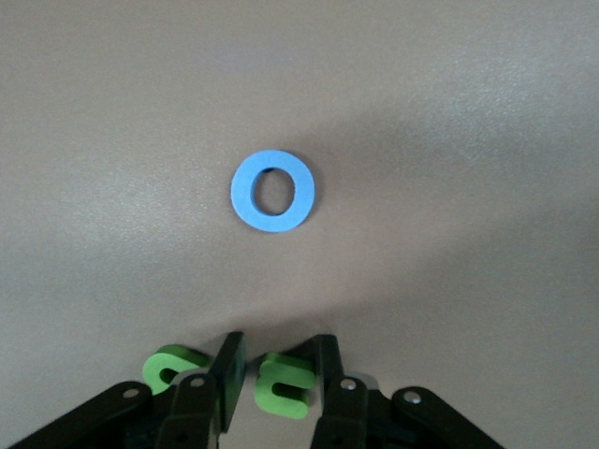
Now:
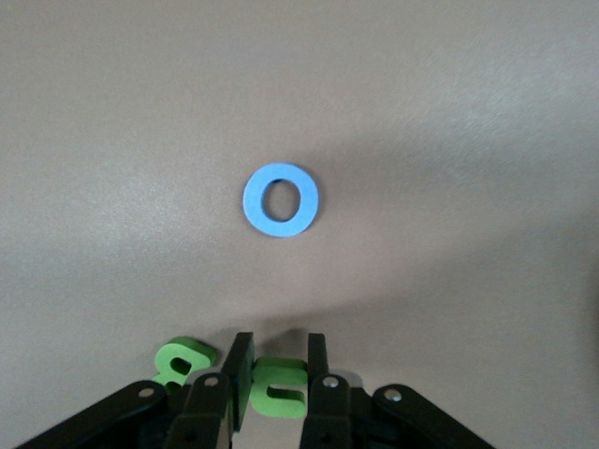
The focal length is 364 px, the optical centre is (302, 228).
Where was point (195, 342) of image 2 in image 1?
[186, 351]
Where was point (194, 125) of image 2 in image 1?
[174, 112]
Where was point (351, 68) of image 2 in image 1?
[346, 40]
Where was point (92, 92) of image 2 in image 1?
[59, 78]
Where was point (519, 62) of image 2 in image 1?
[537, 24]
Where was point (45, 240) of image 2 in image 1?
[17, 245]
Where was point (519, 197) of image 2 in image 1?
[539, 179]
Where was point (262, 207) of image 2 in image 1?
[253, 199]
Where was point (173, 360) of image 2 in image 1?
[163, 371]
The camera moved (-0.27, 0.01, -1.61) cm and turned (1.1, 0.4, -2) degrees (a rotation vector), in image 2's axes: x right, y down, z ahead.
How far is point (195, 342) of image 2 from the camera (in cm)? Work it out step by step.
Match in image 1: (186, 351)
Lens distortion: small
With the camera's turn undone = (186, 351) rotated by (-1.1, -0.4, 2) degrees = (178, 355)
Shift in x = 178 - 195 = -17 px
Pixels from centre = 178 - 302 = -124 px
Depth = (focal length × move right - pixels from centre × move ahead) / shift = (364 × (-0.27) - (-124) × (-1.61)) / (-17) = (-98.28 - 199.64) / (-17) = -297.92 / (-17) = 17.5 cm
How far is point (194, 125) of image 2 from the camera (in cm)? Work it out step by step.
Match in image 1: (174, 112)
Lens distortion: small
With the camera's turn undone = (174, 112) rotated by (-1.1, -0.4, 2) degrees = (176, 115)
Shift in x = 176 - 194 = -18 px
Pixels from centre = 176 - 302 = -126 px
Depth = (focal length × move right - pixels from centre × move ahead) / shift = (364 × (-0.27) - (-126) × (-1.61)) / (-18) = (-98.28 - 202.86) / (-18) = -301.14 / (-18) = 16.7 cm
